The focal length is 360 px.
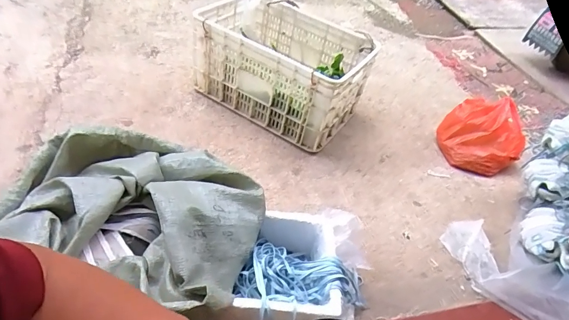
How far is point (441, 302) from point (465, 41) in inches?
64.74

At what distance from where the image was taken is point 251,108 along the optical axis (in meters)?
1.332

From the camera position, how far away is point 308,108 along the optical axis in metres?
1.199

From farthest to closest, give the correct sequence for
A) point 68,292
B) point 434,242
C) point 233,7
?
point 233,7
point 434,242
point 68,292

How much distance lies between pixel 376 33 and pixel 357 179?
3.662 ft

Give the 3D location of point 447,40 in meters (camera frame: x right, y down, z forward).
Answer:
(0.907, -0.667, 2.021)

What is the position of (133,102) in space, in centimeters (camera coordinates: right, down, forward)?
(-55.9, -21.2, 134.7)

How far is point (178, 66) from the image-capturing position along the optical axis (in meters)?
1.500

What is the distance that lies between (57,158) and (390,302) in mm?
881

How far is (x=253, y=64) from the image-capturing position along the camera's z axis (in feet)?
3.990

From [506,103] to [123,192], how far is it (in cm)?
130.4

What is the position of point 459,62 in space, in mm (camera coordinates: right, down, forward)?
(921, -514, 1911)

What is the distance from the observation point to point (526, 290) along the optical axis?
37.29 inches

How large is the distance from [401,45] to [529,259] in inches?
49.48

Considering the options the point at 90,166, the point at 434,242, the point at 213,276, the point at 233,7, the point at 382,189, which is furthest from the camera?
the point at 233,7

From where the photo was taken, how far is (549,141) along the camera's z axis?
1125mm

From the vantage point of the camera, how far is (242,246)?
788 mm

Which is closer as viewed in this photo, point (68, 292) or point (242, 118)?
point (68, 292)

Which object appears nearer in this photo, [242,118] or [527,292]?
[527,292]

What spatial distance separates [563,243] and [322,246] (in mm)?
711

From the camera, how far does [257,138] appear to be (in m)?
1.312

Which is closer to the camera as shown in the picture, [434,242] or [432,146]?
[434,242]

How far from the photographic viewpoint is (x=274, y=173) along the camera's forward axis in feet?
3.967
